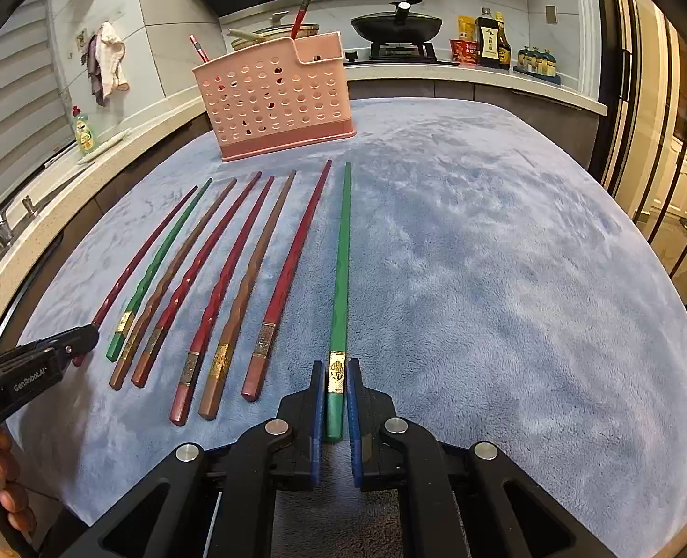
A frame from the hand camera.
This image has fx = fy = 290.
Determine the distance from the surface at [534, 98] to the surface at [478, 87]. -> 19.5 cm.
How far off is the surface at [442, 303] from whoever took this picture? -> 13.8 cm.
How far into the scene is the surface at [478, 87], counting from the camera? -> 63.3 cm.
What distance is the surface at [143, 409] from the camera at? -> 11.6 cm.
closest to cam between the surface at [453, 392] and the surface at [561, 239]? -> The surface at [453, 392].
